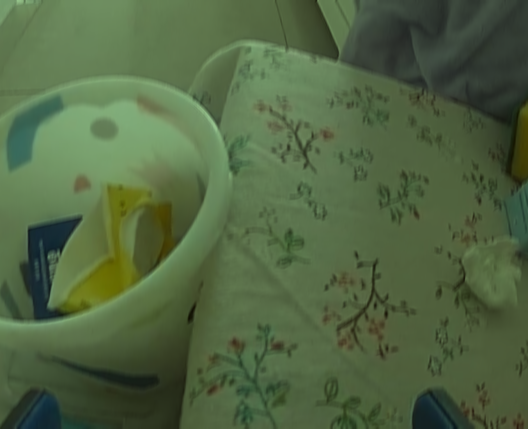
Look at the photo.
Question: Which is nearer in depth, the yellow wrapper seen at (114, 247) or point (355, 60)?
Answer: the yellow wrapper seen at (114, 247)

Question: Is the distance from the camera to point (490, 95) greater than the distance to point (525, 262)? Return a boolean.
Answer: true

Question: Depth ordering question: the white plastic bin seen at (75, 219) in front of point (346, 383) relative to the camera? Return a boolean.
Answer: false

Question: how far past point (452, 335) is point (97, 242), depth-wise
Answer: roughly 0.079 m

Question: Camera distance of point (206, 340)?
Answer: roughly 0.184 m

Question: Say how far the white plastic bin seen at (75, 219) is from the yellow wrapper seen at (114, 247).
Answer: roughly 0.062 m

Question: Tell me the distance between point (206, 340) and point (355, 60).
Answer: roughly 0.356 m

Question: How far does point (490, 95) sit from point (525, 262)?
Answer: roughly 0.164 m

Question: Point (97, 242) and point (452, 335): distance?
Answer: roughly 0.244 m

